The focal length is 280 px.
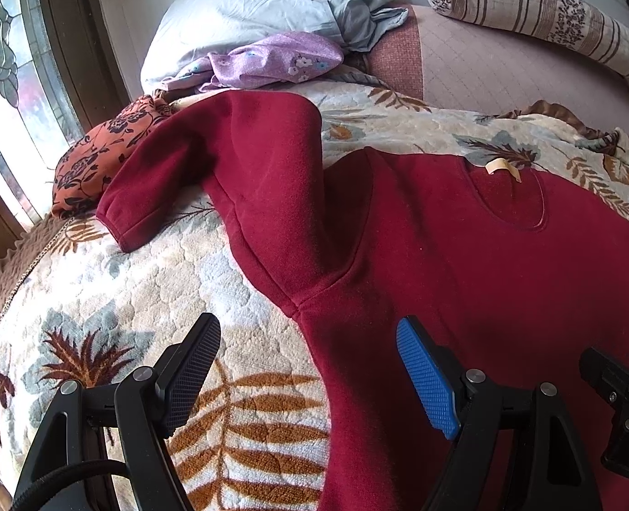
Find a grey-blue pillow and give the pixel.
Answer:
[266,2]

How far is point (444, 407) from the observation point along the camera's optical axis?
6.8 cm

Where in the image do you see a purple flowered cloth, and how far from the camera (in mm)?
(275, 62), 366 mm

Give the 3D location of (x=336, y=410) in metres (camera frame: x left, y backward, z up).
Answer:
(-0.011, -0.122, -0.076)

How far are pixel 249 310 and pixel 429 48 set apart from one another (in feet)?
1.699

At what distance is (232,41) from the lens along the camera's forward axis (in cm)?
41.4

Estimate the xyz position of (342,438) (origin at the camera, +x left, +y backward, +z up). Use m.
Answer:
(-0.014, -0.112, -0.086)

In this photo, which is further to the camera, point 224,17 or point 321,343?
point 224,17

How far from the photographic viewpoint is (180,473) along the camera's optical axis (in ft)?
0.354

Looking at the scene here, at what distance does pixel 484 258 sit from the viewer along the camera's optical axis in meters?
0.190

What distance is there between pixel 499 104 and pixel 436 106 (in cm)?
13.5

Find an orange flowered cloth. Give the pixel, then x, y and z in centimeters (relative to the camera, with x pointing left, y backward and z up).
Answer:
(97, 157), at (29.8, -28.4, 13.4)

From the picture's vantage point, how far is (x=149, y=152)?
0.245 m

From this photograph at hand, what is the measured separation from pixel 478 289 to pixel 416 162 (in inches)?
5.83

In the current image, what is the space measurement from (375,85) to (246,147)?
33.5 centimetres

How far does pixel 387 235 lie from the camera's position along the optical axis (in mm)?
201

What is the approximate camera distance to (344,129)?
350mm

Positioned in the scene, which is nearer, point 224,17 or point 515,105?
point 515,105

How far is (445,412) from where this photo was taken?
0.219ft

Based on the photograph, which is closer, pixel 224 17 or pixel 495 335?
pixel 495 335
